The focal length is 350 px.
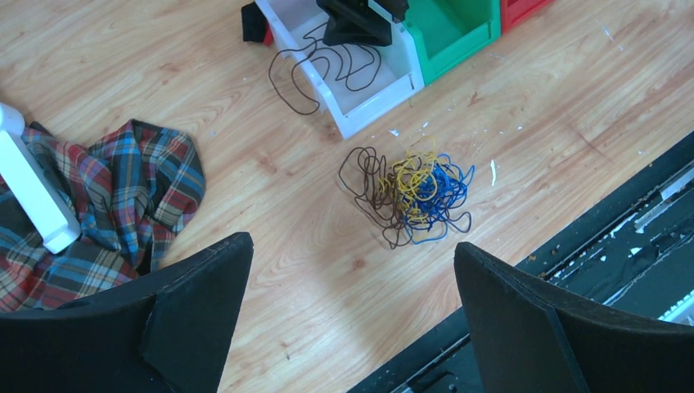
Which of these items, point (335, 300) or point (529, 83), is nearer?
point (335, 300)

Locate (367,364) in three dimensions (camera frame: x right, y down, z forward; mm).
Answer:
(18, 198, 423)

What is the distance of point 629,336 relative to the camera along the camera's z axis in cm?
5.4

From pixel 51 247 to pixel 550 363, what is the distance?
0.46 meters

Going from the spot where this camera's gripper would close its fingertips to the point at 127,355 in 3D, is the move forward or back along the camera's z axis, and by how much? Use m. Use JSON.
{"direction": "back", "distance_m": 0.080}

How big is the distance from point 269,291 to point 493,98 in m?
0.38

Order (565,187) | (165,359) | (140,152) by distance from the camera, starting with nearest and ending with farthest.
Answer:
(165,359), (140,152), (565,187)

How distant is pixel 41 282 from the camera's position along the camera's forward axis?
0.36m

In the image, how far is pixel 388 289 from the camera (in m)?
0.43

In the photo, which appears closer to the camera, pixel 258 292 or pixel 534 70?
pixel 258 292

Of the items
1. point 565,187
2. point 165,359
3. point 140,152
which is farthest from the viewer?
point 565,187

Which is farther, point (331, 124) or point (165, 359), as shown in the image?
point (331, 124)

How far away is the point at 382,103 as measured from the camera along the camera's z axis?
1.391 feet

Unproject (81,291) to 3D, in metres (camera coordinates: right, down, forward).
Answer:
(-0.257, 0.087, 0.330)

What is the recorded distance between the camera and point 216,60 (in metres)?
0.46

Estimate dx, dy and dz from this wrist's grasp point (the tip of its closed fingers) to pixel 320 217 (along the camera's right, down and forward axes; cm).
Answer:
(-4.0, 0.3, 29.3)

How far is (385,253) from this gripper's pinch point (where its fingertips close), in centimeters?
29.7

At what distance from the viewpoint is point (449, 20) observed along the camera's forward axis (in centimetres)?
47.7

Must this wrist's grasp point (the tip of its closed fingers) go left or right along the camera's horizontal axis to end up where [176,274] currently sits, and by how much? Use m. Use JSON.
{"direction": "left", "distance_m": 0.048}

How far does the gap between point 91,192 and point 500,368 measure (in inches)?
16.36

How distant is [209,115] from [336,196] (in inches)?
7.65

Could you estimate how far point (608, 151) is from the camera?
1.523ft

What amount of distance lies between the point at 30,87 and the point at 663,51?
84.6cm

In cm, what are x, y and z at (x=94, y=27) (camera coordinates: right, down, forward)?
(-34.2, -22.8, 46.1)

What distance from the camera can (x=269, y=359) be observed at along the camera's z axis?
0.42 m

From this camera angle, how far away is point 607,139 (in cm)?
46.6

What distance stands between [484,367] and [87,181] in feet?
1.36
